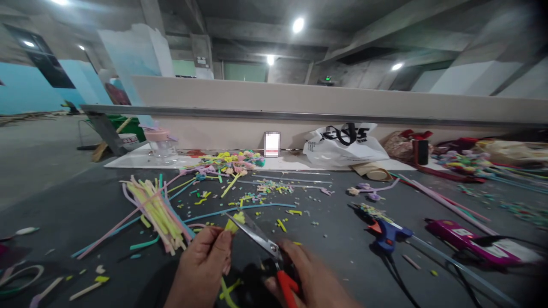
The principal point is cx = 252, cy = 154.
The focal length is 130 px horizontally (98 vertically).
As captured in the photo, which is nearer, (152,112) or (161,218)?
(161,218)

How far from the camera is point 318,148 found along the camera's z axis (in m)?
0.608

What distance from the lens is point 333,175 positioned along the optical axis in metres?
0.551

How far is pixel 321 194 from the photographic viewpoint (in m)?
0.436

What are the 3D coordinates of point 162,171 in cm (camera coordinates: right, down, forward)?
(-36.1, 8.8, 53.2)

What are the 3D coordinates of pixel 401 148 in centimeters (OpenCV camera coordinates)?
(79.0, -4.7, 70.8)

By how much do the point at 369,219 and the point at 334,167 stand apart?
0.963 ft

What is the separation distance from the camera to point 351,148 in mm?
555

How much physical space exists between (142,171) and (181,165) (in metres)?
0.140

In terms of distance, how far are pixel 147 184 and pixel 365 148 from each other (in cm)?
85.6

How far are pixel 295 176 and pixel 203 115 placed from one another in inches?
19.78

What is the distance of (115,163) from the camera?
555mm

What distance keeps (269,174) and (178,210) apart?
334 mm

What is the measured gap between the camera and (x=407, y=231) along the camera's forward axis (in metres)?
0.301

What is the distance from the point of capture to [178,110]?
0.533 meters

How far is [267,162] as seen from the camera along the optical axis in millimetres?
624

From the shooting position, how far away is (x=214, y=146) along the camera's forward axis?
0.726m

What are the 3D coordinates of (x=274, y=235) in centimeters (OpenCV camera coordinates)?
(4.6, 23.9, 29.6)

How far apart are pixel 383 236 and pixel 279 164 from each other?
1.337ft
